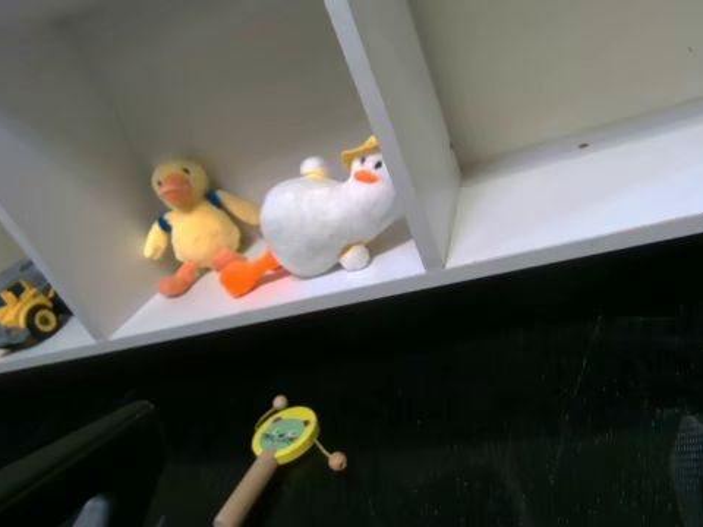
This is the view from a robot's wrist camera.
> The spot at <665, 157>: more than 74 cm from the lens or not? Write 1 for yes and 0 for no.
0
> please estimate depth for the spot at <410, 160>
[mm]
Roughly 296 mm
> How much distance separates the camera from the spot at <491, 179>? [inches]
Roughly 16.5 in
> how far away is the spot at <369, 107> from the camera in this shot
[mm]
Roughly 270 mm
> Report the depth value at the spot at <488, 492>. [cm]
Roughly 26.2 cm
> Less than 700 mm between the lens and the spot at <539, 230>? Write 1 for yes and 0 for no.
1
